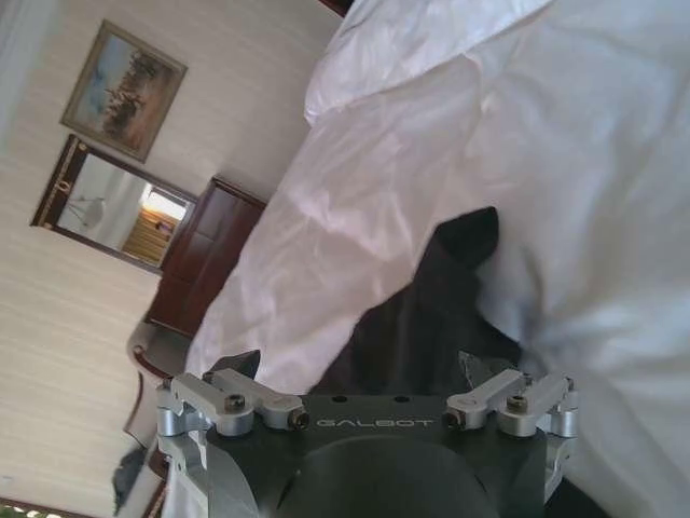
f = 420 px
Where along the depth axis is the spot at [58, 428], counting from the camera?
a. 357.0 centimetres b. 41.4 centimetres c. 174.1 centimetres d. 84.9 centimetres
a
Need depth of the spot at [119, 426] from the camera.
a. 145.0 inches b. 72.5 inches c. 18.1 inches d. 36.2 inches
a
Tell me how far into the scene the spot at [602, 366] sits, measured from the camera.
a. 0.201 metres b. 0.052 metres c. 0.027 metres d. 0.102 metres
a
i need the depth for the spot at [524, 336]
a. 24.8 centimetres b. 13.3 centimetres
a
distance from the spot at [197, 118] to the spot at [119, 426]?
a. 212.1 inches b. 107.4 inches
b
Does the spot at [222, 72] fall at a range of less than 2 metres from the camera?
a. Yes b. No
b
